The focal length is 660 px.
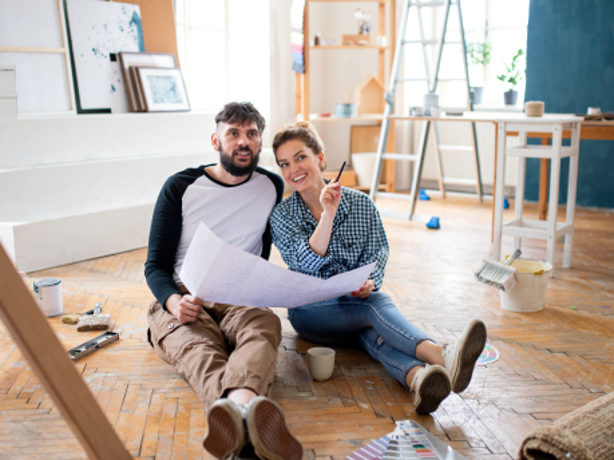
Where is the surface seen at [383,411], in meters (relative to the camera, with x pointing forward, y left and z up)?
(2.04, -0.23, -0.56)

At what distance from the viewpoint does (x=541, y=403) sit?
210cm

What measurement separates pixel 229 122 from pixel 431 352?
1039 millimetres

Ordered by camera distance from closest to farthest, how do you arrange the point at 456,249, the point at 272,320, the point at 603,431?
1. the point at 603,431
2. the point at 272,320
3. the point at 456,249

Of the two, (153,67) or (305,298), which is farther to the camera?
(153,67)

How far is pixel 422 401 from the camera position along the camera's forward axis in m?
1.95

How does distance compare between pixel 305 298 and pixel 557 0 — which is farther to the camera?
pixel 557 0

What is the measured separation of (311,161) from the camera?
7.62 feet

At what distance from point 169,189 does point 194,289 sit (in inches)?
19.4

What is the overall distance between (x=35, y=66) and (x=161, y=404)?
3394 millimetres

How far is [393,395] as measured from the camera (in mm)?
2157

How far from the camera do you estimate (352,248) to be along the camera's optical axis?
238 centimetres

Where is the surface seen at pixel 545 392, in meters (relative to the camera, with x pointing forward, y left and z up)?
(2.18, -0.78, -0.53)

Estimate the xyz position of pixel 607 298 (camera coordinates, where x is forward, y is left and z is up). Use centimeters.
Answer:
(325, -146, -33)

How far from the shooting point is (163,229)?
2.35m

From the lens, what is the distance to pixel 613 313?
303cm

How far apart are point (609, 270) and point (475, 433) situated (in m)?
2.26

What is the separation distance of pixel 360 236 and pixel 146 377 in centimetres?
91

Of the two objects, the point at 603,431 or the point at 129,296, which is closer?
the point at 603,431

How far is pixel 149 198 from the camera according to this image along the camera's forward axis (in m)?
4.63

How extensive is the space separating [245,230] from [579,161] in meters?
4.33

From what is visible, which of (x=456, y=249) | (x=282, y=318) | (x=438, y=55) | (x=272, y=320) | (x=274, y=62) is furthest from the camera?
(x=274, y=62)

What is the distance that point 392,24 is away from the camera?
19.7 ft
